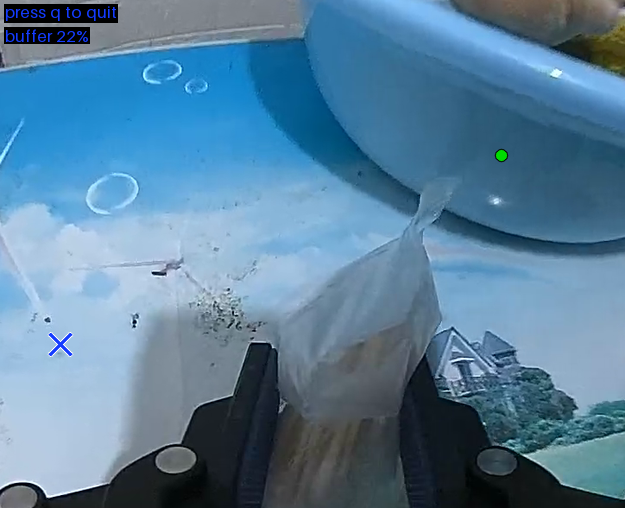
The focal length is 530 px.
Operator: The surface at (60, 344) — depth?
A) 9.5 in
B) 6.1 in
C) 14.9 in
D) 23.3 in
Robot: B)
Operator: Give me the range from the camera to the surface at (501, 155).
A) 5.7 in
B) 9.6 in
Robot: A)
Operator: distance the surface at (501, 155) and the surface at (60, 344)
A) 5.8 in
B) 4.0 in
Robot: A)
